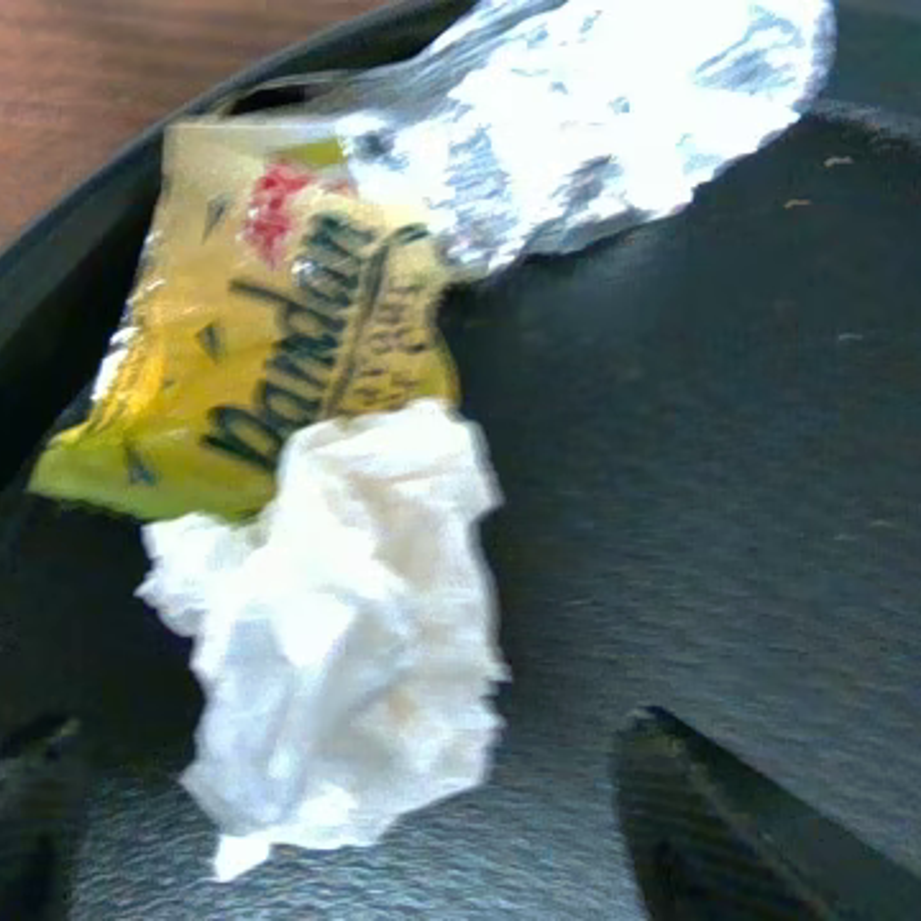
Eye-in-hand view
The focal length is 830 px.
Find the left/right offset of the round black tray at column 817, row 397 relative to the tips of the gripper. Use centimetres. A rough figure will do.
Right 9 centimetres.
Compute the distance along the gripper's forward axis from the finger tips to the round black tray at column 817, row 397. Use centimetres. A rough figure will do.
Roughly 7 centimetres.
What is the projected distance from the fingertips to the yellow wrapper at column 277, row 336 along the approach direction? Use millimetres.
Roughly 36 millimetres.
